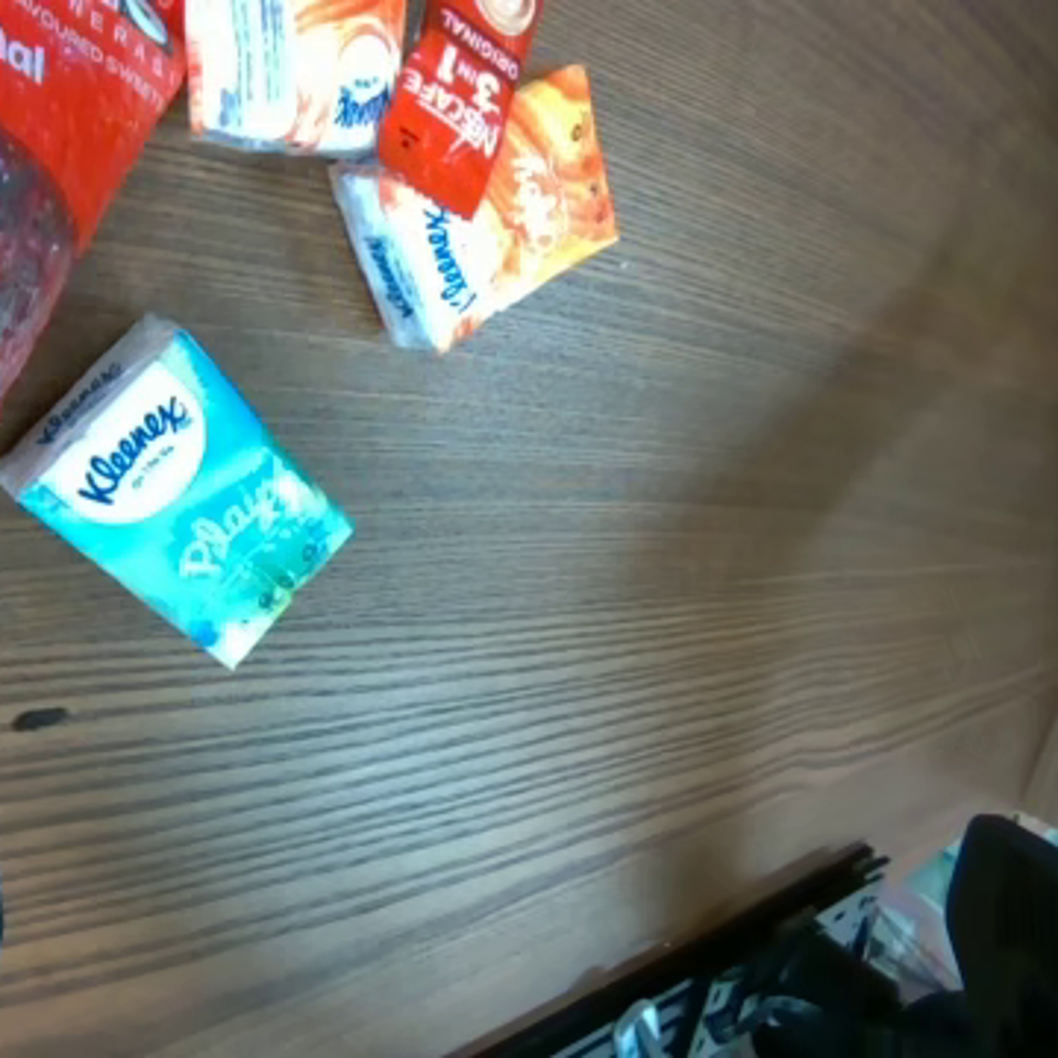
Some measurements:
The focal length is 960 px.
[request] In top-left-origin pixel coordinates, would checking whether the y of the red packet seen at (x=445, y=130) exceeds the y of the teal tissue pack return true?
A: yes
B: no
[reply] B: no
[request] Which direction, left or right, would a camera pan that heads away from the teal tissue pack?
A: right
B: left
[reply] A: right
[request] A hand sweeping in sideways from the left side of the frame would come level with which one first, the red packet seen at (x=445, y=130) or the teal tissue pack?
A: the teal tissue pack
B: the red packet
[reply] A: the teal tissue pack
